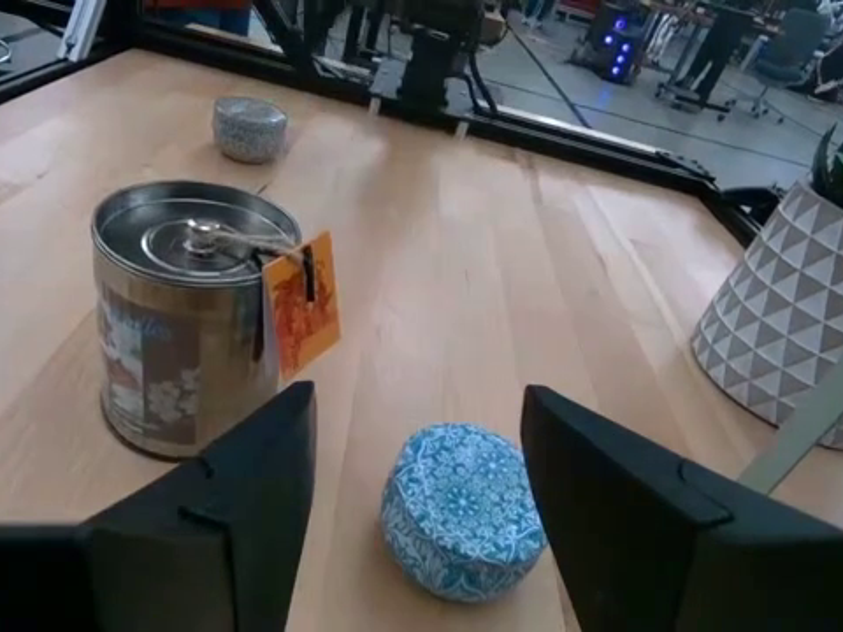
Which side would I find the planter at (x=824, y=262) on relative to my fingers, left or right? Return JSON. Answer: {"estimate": "right"}
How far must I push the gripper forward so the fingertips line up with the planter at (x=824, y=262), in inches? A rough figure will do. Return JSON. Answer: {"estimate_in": 8}
